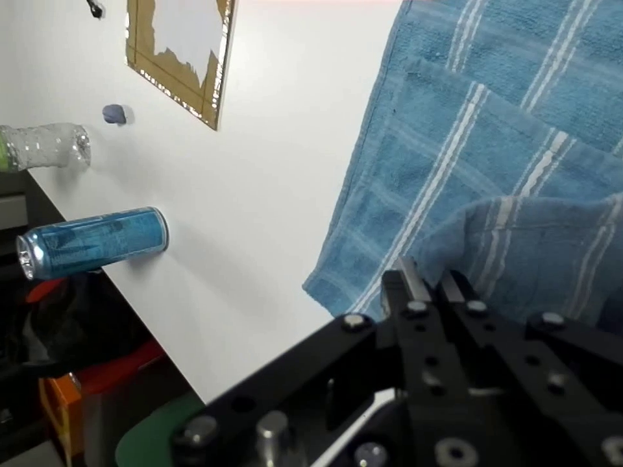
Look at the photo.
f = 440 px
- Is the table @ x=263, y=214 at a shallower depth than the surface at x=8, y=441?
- yes
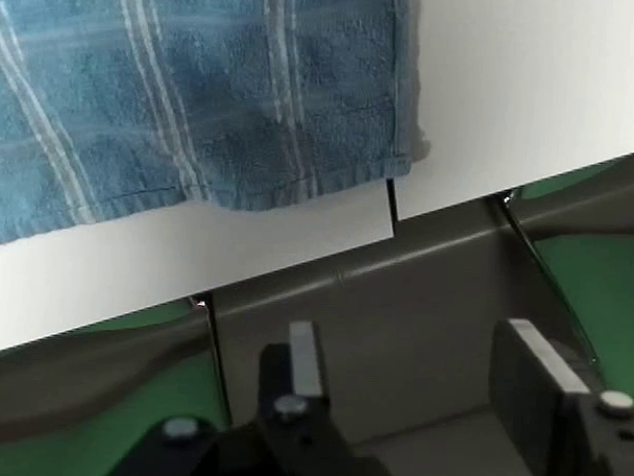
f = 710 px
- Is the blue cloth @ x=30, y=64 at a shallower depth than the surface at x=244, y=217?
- yes
